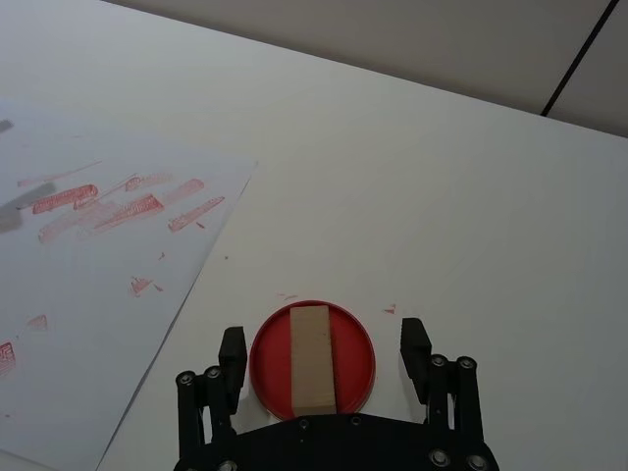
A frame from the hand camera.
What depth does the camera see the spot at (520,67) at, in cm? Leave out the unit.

33.2

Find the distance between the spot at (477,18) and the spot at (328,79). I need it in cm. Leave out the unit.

13.3

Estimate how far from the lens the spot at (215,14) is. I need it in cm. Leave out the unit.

40.3

